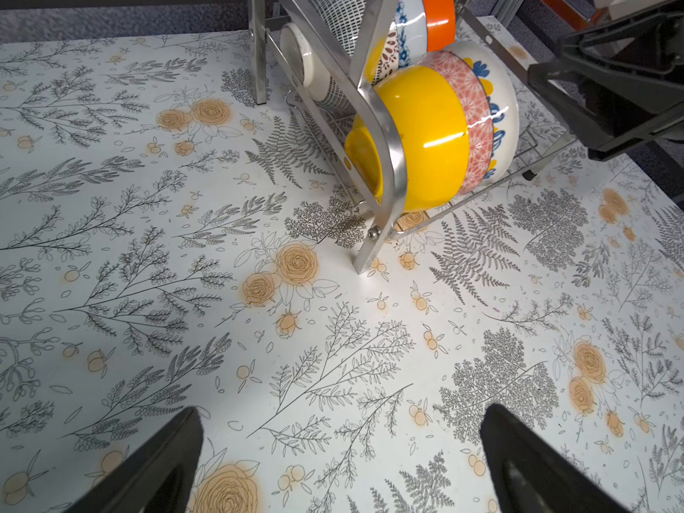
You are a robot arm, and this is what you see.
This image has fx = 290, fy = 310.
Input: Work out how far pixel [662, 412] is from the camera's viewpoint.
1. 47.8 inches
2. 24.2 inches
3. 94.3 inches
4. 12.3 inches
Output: 4.
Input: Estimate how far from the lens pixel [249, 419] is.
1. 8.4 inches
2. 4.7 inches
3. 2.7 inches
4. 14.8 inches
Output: 1.
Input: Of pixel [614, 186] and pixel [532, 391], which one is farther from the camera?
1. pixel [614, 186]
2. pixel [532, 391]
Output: 1.
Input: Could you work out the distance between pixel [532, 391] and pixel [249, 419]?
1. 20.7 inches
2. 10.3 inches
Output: 2.
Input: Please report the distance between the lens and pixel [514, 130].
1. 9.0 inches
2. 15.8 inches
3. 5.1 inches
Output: 1.
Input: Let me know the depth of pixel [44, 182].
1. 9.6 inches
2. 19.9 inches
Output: 1.
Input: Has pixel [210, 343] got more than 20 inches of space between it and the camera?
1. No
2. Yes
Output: 1.
